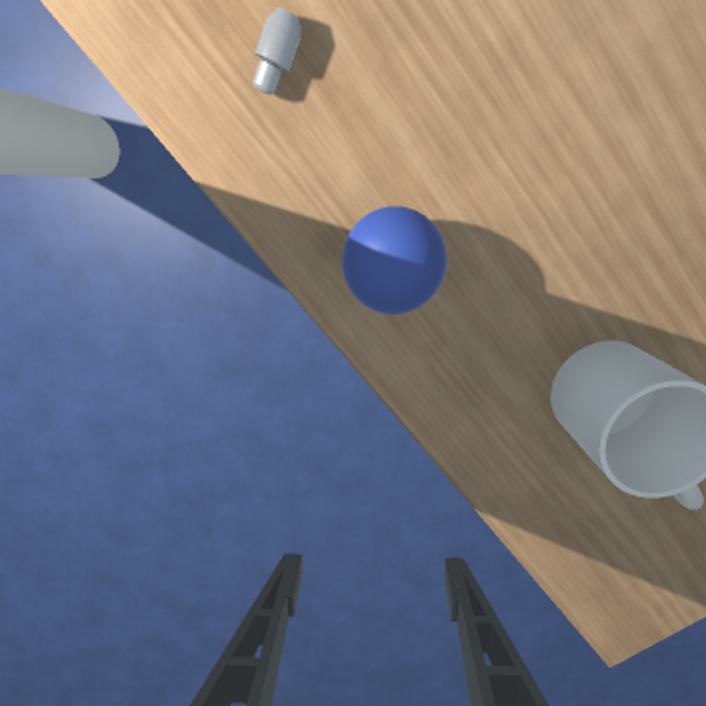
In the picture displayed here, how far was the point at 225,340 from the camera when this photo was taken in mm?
978

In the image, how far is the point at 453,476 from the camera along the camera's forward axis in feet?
1.238

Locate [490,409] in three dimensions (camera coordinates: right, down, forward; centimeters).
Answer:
(9.0, 4.0, 36.4)

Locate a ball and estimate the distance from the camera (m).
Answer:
(394, 259), 0.283 m

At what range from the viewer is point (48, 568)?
3.632 feet

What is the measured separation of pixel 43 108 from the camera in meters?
0.703

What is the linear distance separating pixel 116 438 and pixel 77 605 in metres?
0.419

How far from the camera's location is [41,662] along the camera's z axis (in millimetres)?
1175

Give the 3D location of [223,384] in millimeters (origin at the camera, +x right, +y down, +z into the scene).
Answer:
(-232, 64, 1000)

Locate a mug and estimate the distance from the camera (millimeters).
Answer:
(651, 428), 345 millimeters

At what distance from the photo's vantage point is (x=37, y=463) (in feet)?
3.420

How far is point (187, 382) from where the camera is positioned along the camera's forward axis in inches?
39.33

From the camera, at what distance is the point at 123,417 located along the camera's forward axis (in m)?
1.017

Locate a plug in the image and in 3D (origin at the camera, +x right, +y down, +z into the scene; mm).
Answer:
[275,48], at (-38, -146, 295)
